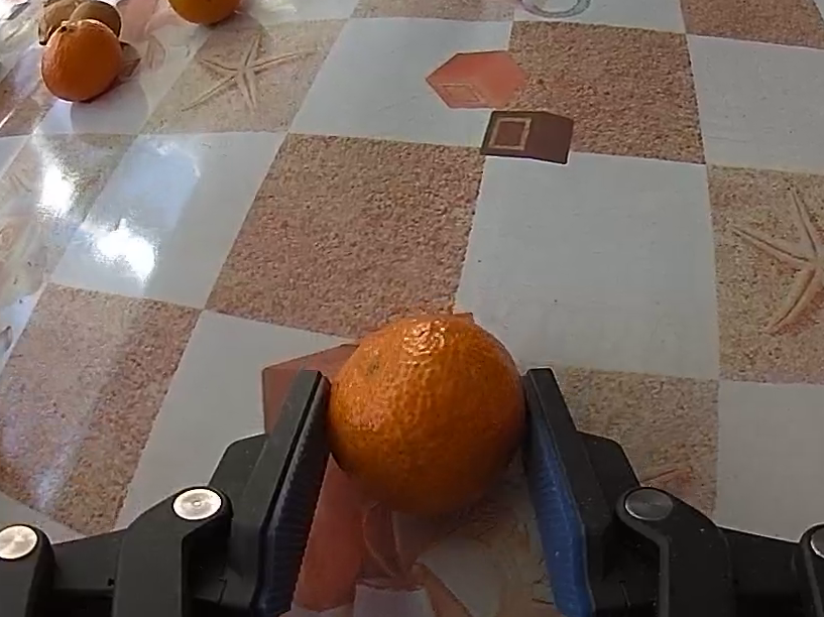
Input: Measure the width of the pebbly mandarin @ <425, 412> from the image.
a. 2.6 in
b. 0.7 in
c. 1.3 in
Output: c. 1.3 in
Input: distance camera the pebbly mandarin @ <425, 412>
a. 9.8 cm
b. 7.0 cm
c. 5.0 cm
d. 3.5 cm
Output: a. 9.8 cm
